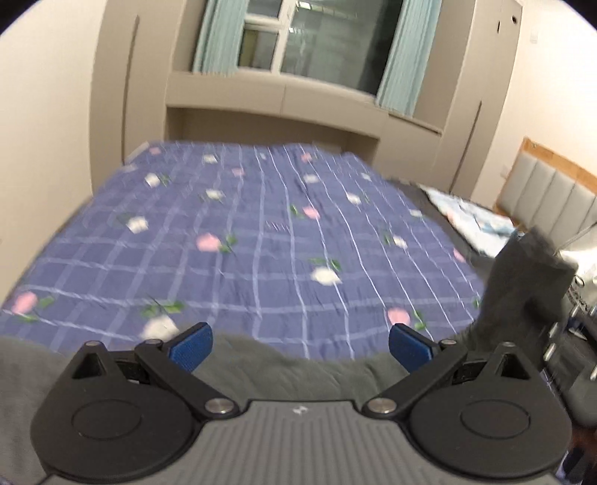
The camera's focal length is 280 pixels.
1. In this photo, does the dark grey towel @ (291, 368) lie less than 0.1 m from the point the shot was taken from?
A. No B. Yes
A
2. In this photo, does the blue checked bedspread @ (261, 242) lie less than 0.3 m from the point the shot was taken from?
A. Yes B. No
B
3. In this photo, does the spot at (331, 136) lie less than 3.7 m from the point the shot was taken from?
A. No B. Yes
B
4. In this photo, does the spot at (423, 189) lie less than 2 m from the point the shot was taken from?
A. No B. Yes
B
5. In this photo, does the spot at (119, 456) lie less than 0.024 m from the point the shot was taken from?
A. Yes B. No
B
